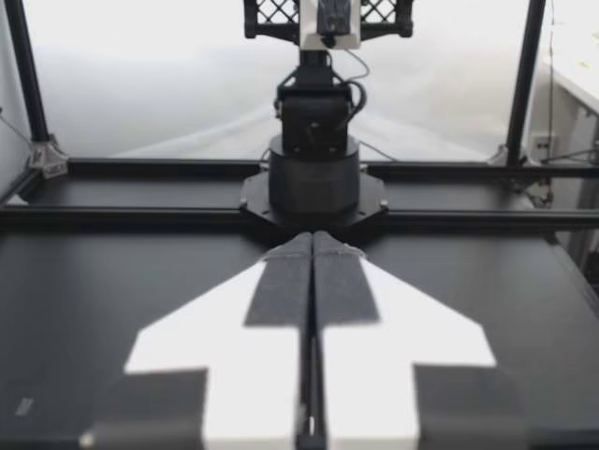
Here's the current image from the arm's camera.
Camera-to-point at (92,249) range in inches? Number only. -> 29.2
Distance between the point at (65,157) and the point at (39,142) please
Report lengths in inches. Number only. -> 1.8
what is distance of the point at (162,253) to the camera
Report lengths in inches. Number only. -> 28.9
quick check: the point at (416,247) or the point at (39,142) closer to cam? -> point at (416,247)
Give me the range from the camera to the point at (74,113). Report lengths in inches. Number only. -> 38.4
